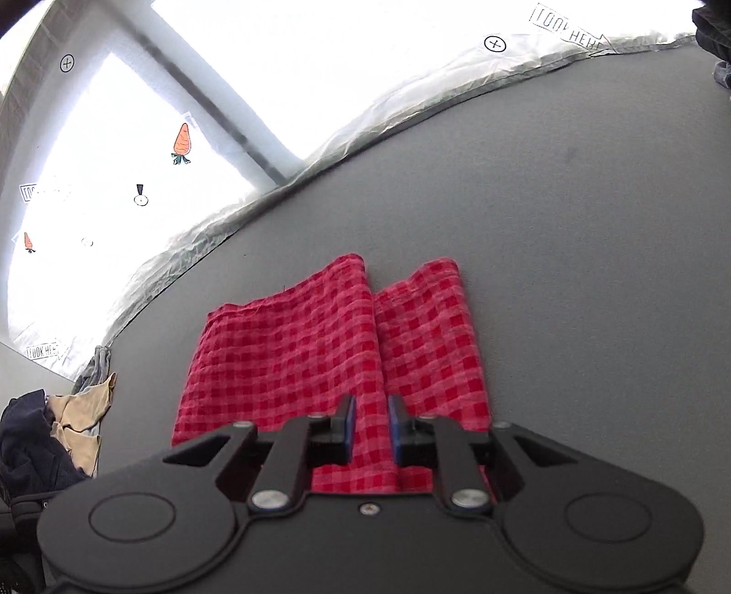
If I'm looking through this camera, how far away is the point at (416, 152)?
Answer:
37.7 cm
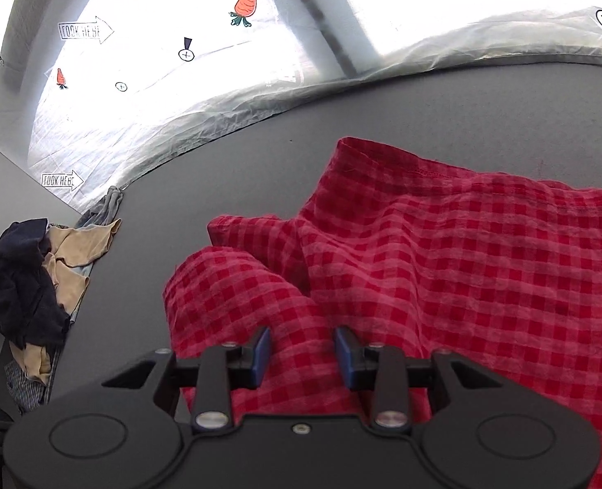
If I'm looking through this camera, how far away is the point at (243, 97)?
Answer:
45.9 cm
